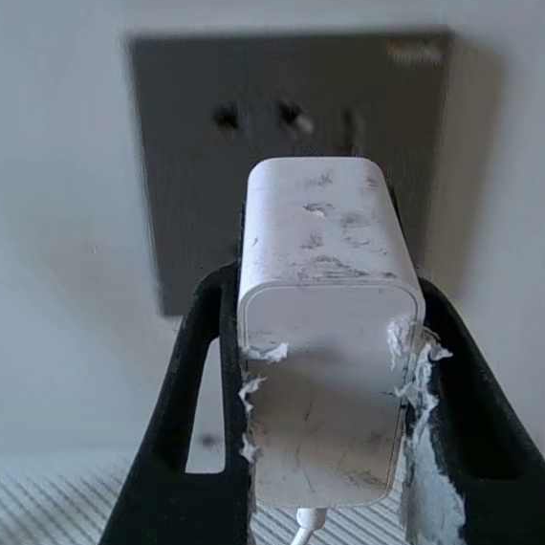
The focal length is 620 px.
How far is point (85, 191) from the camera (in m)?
0.202
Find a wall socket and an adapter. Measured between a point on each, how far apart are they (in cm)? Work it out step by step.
Wall socket: pixel (188, 201), depth ~ 19.3 cm
Adapter: pixel (325, 287), depth ~ 9.6 cm
Gap across the image ~ 4.5 cm
Depth gap = 19.3 - 9.6 = 9.7 cm
Straight-line distance = sqrt(gap across the image**2 + depth gap**2) = sqrt(4.5**2 + 9.7**2) = 10.7 cm
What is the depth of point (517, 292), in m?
0.236
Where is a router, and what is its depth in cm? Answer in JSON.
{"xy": [33, 536], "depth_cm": 23.7}
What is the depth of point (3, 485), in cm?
25.7
